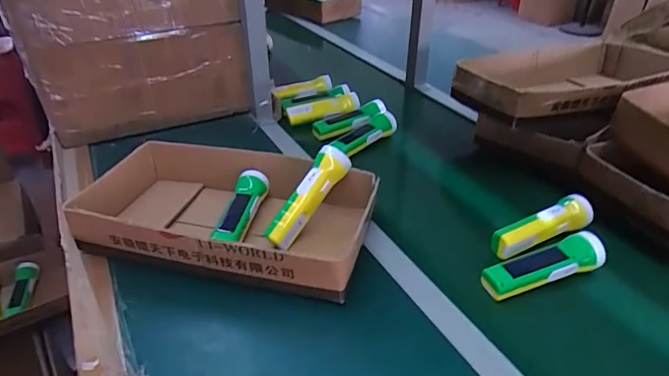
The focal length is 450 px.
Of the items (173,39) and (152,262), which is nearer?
(152,262)

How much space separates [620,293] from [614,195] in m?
0.153

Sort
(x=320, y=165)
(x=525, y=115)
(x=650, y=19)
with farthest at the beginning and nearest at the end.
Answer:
(x=650, y=19), (x=525, y=115), (x=320, y=165)

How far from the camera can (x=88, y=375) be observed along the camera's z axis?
0.491m

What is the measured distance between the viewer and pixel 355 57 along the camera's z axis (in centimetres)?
164.8

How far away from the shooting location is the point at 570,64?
1.062 metres

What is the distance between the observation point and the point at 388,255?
651 millimetres

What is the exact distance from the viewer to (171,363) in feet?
1.723

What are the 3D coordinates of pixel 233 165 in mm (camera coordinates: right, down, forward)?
(-175, -39, 783)

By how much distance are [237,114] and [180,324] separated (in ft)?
1.970

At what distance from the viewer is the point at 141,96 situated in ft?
3.119

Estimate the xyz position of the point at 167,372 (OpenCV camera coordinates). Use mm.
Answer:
(-191, 211, 516)

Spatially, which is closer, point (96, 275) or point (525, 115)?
point (96, 275)

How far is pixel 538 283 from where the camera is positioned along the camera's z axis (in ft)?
1.964

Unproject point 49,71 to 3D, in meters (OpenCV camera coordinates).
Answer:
(-0.554, -0.228, 0.879)

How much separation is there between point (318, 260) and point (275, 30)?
171.4cm

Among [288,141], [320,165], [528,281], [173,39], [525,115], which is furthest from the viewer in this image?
[288,141]

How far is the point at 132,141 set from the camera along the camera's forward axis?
1.001 m

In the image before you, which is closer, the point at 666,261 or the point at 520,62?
the point at 666,261

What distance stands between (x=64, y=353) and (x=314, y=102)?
863 mm

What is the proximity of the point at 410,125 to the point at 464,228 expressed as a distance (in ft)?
1.418

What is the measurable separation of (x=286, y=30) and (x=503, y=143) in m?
1.328

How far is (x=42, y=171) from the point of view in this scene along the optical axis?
225.5cm
